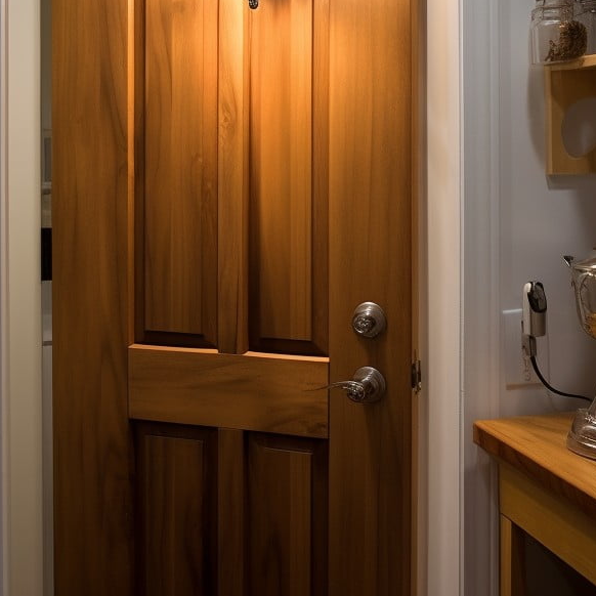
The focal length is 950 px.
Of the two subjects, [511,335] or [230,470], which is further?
[230,470]

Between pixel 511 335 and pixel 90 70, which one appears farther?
pixel 90 70

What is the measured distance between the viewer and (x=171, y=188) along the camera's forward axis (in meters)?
1.91

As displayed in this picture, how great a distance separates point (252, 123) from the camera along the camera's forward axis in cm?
186

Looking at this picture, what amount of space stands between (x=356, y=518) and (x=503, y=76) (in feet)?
2.85

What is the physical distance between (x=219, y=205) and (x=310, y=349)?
1.10ft

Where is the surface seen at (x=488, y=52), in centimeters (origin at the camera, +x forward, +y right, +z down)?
(146, 29, -37)

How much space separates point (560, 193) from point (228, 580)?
1010mm

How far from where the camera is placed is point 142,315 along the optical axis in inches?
77.1

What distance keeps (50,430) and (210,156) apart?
0.88m

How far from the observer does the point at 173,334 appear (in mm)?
1945

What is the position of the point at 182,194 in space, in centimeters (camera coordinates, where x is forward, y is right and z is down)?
(191, -23, -21)

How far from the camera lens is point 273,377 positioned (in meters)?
1.87

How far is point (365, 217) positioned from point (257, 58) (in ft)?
1.23

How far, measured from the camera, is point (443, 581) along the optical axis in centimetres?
168

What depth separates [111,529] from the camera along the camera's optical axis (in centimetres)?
197

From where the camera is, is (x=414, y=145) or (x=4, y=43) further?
(x=414, y=145)

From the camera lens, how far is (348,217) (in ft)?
5.87

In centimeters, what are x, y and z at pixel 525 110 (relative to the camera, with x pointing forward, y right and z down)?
(148, 35, -29)

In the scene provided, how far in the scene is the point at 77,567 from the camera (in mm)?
1994

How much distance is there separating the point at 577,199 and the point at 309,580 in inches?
35.9
